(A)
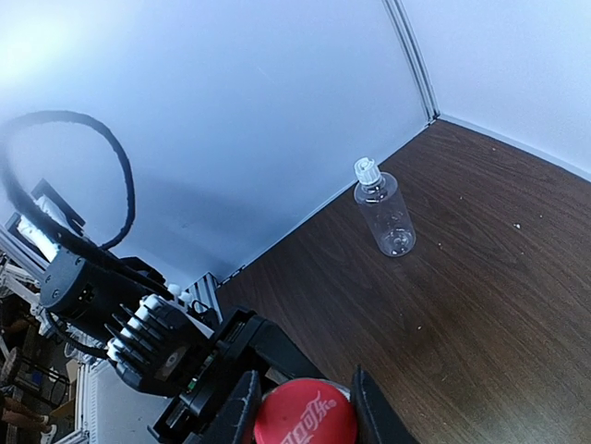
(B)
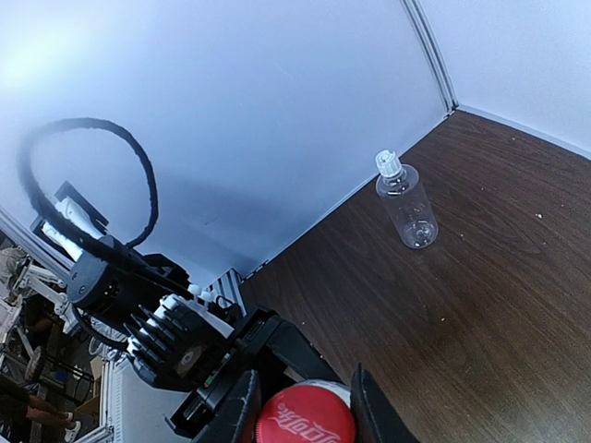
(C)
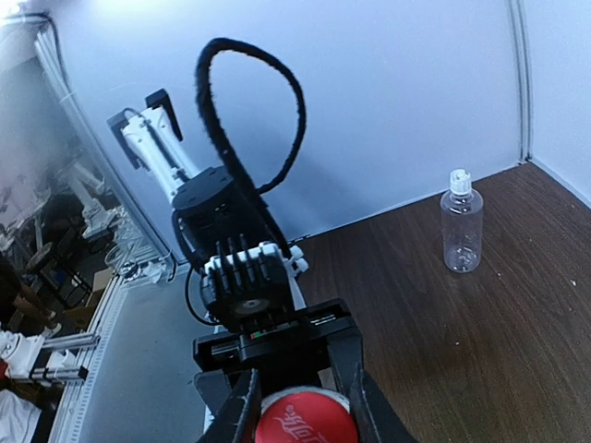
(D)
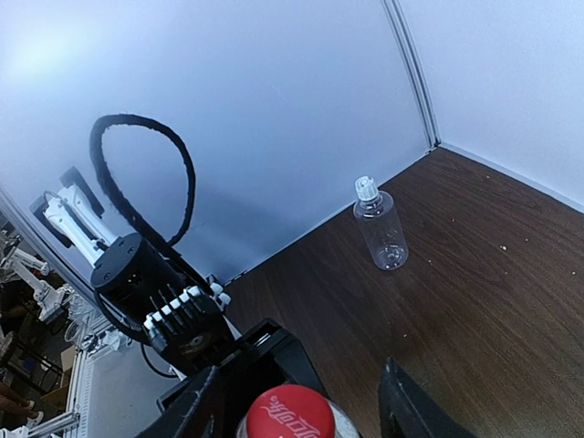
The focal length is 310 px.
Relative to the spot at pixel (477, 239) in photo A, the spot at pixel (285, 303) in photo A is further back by 11.1 cm.
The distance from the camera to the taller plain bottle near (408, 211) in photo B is 45.2 cm.
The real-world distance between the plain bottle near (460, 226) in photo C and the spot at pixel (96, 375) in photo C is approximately 81.8 cm.
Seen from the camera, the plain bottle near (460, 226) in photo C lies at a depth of 43.7 cm.
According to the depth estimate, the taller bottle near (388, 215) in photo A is 45.6 cm from the camera.
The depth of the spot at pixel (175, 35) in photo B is 47.2 cm.
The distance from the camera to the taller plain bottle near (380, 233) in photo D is 49.5 cm.
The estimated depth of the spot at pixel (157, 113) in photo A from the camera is 52.6 cm.
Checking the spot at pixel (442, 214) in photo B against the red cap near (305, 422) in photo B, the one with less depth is the red cap near (305, 422) in photo B.
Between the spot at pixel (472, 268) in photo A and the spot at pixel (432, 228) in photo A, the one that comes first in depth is the spot at pixel (472, 268) in photo A.
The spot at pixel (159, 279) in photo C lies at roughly 77.4 cm from the camera.
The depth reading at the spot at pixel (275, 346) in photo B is 16.8 cm.
